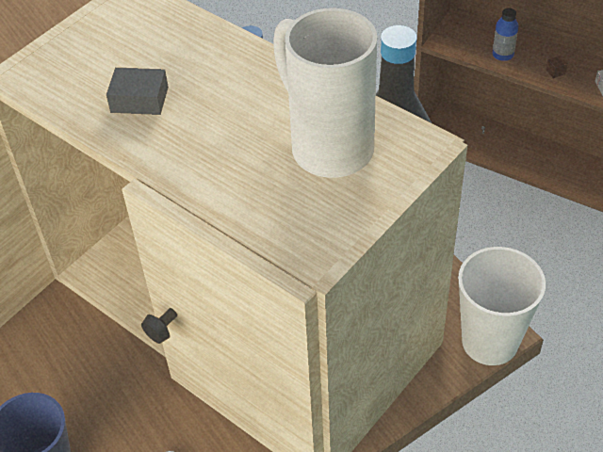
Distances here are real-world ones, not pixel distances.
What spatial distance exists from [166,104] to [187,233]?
13.8 centimetres

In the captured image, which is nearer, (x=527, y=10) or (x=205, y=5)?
(x=527, y=10)

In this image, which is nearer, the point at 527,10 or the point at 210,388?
the point at 210,388

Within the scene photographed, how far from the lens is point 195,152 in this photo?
799 mm

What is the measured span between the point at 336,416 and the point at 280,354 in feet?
0.343

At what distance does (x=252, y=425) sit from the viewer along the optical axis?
36.53 inches

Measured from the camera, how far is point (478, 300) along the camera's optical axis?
0.999 m

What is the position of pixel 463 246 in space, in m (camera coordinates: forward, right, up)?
(2.273, 0.366, -0.046)

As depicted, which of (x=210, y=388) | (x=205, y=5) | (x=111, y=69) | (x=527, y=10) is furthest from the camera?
(x=205, y=5)

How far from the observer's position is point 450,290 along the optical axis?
3.449 ft

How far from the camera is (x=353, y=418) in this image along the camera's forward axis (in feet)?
2.932

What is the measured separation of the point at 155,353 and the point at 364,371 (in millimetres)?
257

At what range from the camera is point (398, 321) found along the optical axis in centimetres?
86.3

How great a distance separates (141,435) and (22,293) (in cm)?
20.8

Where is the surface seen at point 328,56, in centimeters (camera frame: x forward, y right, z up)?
(76.3, 2.0, 12.9)

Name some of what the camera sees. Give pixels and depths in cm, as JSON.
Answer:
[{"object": "mug", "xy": [329, 91], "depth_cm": 70.8}]

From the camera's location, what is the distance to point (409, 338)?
913mm

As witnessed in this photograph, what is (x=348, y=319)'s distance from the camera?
76.4 cm
